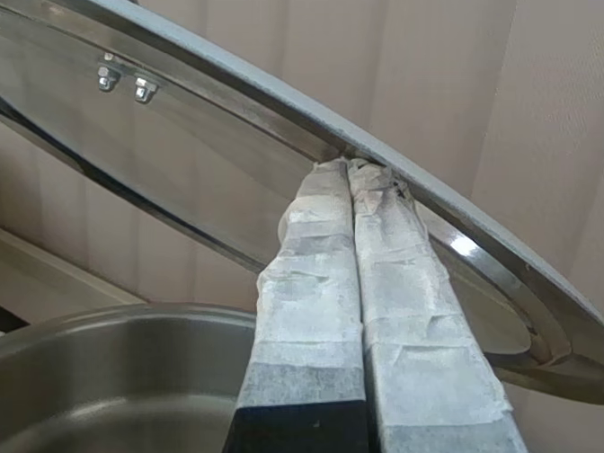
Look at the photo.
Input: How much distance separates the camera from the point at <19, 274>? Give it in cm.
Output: 62.8 centimeters
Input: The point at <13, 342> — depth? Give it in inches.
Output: 14.5 inches
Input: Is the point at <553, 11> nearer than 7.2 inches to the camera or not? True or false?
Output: False
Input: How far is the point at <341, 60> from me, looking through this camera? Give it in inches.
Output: 15.6 inches
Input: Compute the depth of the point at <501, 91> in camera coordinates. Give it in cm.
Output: 34.6 centimeters
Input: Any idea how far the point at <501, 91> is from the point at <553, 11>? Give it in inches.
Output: 2.0 inches
